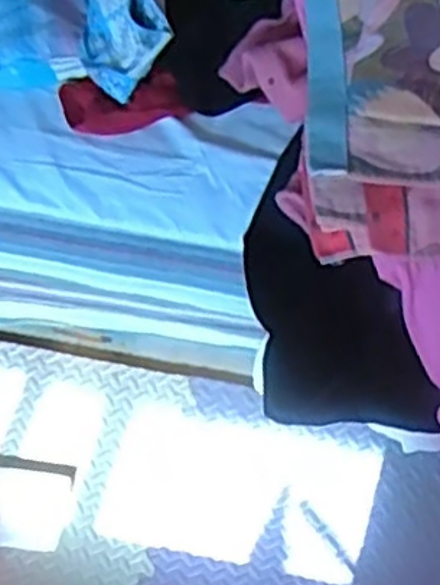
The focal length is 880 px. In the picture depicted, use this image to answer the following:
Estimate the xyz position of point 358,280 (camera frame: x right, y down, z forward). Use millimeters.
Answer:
(141, -11, 905)

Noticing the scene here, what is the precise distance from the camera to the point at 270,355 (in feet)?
3.49

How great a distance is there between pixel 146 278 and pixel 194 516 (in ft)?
1.40

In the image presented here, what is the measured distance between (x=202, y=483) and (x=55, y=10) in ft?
2.25

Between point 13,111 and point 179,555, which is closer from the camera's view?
point 13,111

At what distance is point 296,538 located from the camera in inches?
50.50

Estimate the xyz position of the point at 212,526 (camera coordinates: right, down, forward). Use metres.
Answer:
(-0.011, 0.354, 1.303)

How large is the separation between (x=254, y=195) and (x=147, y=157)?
12.8 centimetres

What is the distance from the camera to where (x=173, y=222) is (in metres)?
0.99

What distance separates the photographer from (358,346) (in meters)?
0.98

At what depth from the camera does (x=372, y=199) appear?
0.88 m

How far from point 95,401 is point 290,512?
0.35 meters

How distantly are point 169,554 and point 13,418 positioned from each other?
32.4 cm

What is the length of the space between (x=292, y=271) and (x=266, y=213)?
0.07 m

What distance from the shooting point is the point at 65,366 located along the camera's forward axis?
4.597 feet

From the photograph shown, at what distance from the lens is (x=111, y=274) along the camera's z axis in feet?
3.57

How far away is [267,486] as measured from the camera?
4.313 feet

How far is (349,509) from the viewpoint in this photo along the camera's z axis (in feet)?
4.24

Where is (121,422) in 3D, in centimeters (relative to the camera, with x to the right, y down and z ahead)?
(-15.3, 20.4, 136.6)
